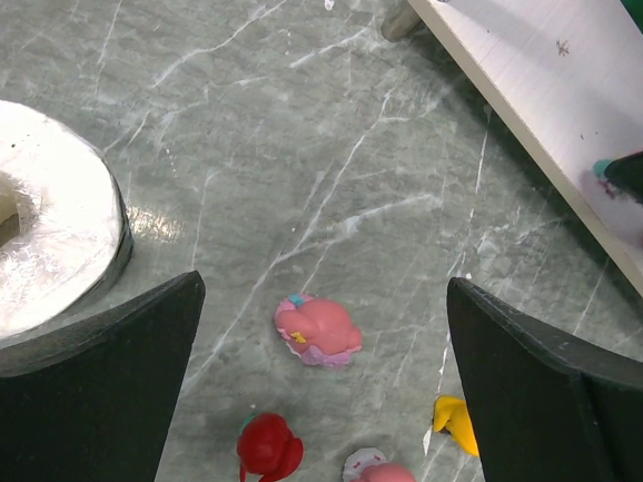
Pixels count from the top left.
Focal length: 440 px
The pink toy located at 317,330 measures 4 cm across.
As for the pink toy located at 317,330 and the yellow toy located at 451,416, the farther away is the yellow toy.
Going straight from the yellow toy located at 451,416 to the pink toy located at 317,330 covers 15 cm.
